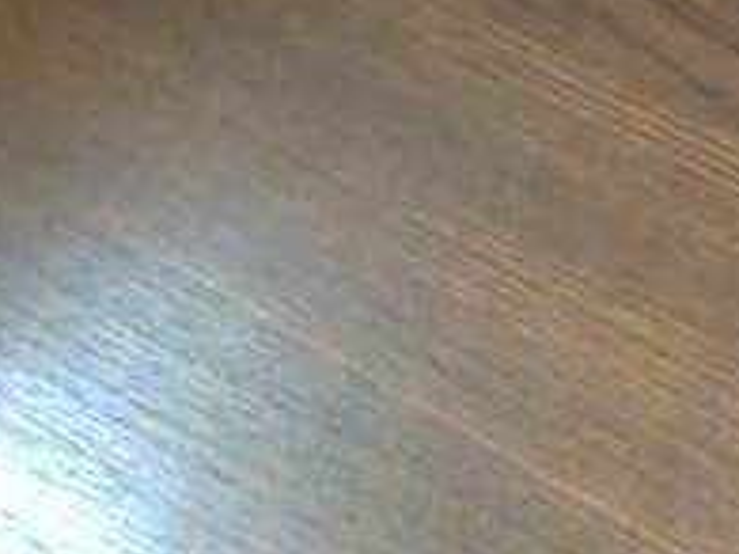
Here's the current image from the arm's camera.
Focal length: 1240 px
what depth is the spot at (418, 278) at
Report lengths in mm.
308 millimeters
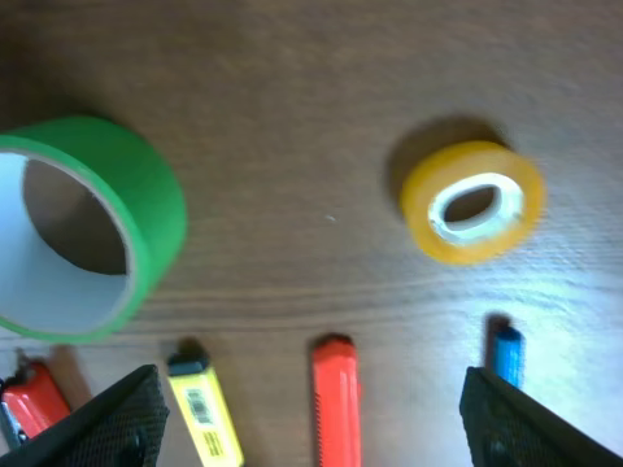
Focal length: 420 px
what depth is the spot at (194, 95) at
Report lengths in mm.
187 millimeters
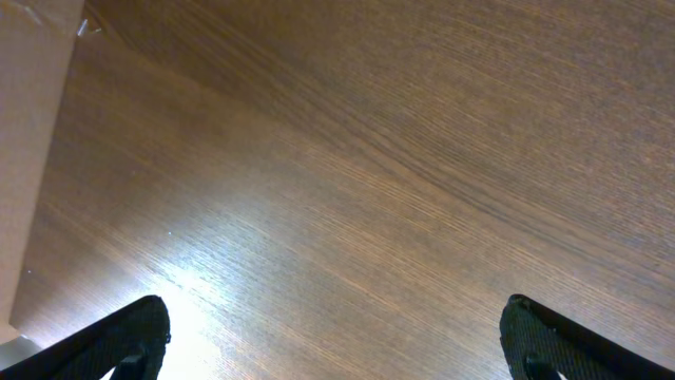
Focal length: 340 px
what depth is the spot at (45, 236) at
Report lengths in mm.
400 millimeters
